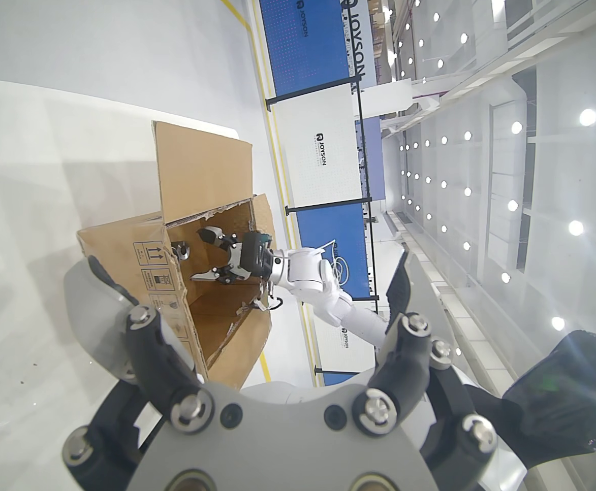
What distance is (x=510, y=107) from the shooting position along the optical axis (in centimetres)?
431.2

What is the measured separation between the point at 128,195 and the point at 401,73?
8.186 meters

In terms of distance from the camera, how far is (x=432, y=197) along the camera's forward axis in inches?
277.38

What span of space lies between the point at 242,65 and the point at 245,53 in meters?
0.216

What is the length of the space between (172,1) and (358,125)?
6.951 ft

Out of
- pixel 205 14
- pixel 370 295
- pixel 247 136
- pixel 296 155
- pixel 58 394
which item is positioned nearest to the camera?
pixel 58 394

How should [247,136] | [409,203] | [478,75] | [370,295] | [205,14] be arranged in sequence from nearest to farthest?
[205,14] < [247,136] < [370,295] < [478,75] < [409,203]

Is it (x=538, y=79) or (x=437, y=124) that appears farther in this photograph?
(x=437, y=124)

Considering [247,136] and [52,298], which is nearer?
[52,298]

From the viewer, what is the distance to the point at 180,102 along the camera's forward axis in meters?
1.470

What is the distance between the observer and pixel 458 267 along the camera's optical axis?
6.274 m

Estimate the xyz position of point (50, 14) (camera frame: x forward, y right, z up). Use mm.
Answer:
(738, -932, 876)

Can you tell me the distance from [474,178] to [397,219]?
2.416 m

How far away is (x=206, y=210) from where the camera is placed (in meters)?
0.375

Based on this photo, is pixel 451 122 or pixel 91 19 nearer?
pixel 91 19

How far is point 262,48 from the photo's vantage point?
280.5 centimetres

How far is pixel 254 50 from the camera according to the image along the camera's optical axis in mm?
2778

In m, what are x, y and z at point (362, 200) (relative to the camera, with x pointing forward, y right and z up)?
(3.129, 0.818, 0.567)

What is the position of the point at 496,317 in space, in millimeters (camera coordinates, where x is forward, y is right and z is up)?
(4960, 4041, -1458)

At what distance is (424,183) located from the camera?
23.668ft

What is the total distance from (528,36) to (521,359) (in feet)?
17.241

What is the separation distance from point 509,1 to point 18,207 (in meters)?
6.090

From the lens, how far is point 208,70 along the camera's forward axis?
5.927 ft
